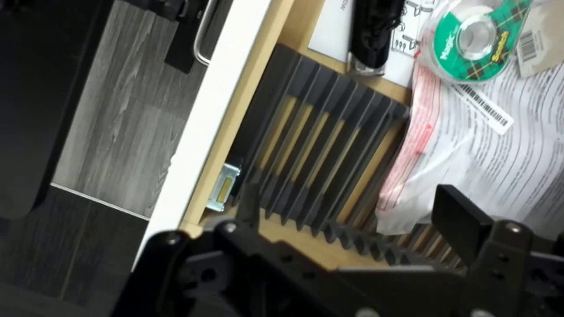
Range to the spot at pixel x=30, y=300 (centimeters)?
122.7 centimeters
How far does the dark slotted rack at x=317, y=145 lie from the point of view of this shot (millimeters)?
307 millimeters
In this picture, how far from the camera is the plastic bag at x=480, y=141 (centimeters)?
29.0 centimeters
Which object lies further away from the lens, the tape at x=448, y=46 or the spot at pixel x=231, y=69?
the tape at x=448, y=46
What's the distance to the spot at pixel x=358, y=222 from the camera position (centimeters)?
33.5 centimeters
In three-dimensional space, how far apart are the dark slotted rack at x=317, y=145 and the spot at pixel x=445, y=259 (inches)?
7.5 inches
